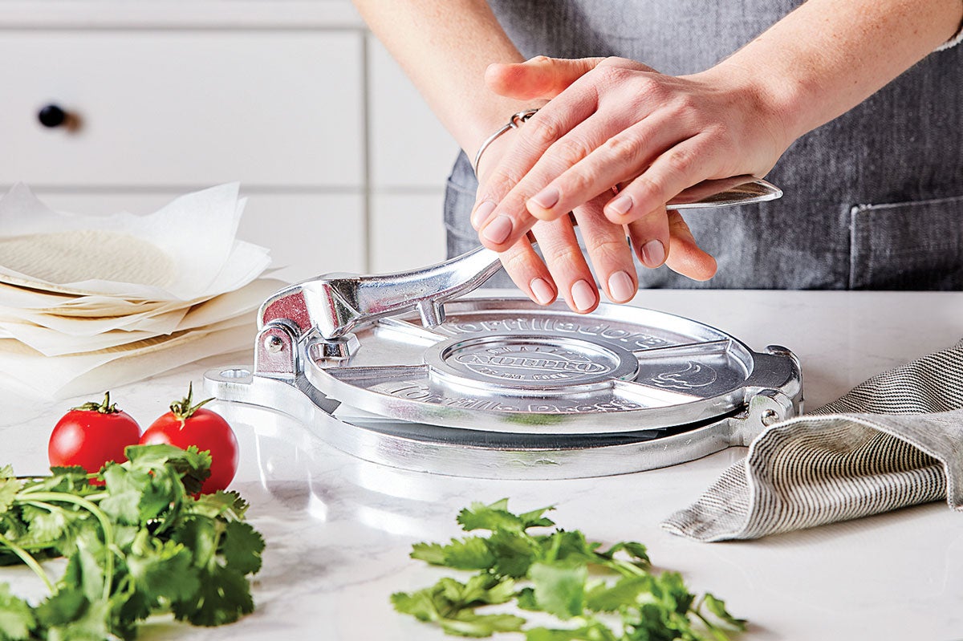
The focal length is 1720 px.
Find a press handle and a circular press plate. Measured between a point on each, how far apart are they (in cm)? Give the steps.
Press handle: pixel (444, 276), depth ~ 78.2 cm
Circular press plate: pixel (540, 367), depth ~ 78.0 cm
Difference across the image ~ 6.0 cm
Depth difference = 78.2 - 78.0 = 0.2 cm
Distance = sqrt(difference across the image**2 + depth difference**2) = sqrt(6.0**2 + 0.2**2) = 6.0 cm
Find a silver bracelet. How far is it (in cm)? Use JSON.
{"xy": [501, 131], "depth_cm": 87.3}
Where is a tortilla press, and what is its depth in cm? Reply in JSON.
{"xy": [504, 379], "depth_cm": 75.3}
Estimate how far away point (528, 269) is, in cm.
81.3
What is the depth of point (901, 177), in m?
1.110
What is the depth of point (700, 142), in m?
0.791
